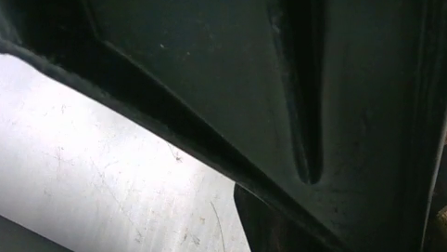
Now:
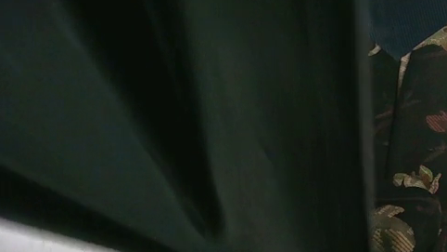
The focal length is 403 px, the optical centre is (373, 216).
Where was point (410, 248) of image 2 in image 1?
moved
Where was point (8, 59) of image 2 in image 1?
moved
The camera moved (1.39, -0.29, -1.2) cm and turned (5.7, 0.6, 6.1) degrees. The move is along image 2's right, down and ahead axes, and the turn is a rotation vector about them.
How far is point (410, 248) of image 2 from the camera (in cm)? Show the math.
In image 1: it moved, so can't triangulate
Estimated depth ≈ 13.0 cm
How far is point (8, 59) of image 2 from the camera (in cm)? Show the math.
In image 1: it moved, so can't triangulate
Estimated depth ≈ 4.1 cm
